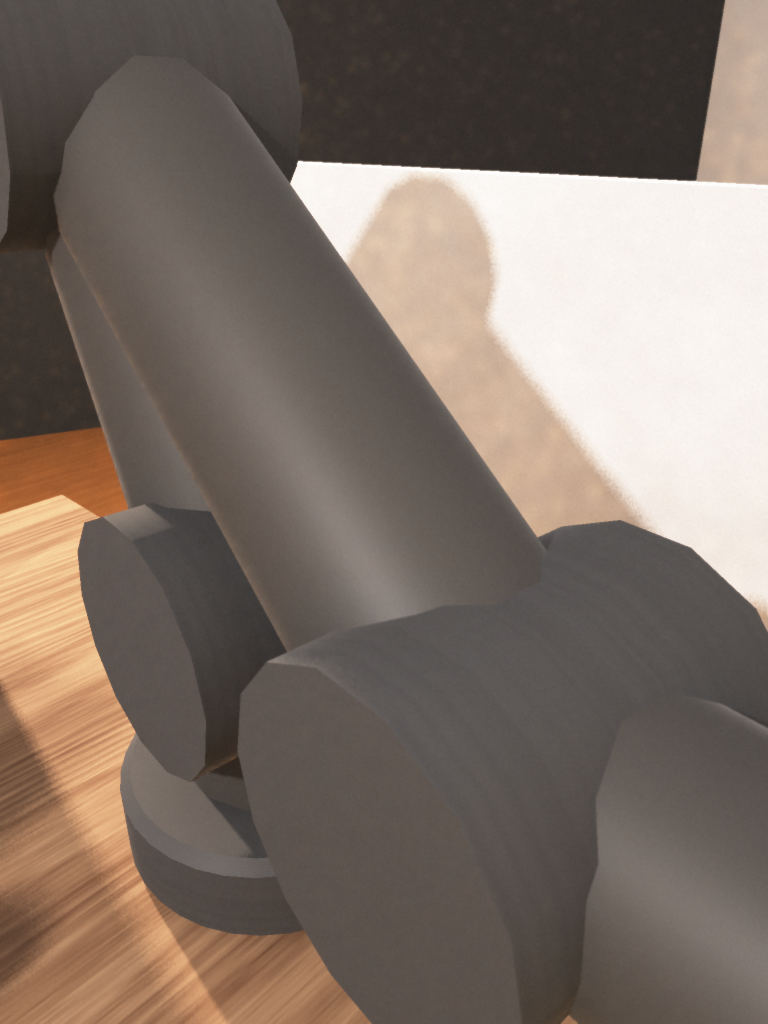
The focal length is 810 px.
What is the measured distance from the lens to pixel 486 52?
336.2 centimetres

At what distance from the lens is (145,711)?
0.844ft

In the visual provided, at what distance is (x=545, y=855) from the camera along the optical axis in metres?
0.13

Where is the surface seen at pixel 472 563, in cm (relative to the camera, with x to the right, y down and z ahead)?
(1.8, 1.1, 16.7)

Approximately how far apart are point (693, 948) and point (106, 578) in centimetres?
18.9

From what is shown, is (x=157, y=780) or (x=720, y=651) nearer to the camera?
(x=720, y=651)

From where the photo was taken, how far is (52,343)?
3110mm

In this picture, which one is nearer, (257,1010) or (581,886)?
(581,886)

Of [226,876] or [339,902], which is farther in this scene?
[226,876]

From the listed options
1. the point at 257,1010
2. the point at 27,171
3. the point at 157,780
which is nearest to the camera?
the point at 27,171

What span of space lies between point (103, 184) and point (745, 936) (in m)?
0.22

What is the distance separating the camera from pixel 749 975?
11.7cm

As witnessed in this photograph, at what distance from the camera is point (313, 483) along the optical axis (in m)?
0.17

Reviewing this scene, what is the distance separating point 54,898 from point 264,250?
23.2cm

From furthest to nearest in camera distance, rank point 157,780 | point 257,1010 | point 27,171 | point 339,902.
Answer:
point 157,780 → point 257,1010 → point 27,171 → point 339,902

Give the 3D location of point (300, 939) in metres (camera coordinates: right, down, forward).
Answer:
(-0.028, 0.142, 0.267)

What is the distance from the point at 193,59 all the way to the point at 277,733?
19.2 centimetres

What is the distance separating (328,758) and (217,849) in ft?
0.43

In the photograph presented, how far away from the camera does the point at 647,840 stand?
0.13 metres

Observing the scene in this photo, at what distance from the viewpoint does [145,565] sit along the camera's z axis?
21.9cm

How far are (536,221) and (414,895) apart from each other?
33.4 centimetres

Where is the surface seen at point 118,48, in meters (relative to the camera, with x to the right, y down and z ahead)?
(-0.072, -0.126, 0.220)

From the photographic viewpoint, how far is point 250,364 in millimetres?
186
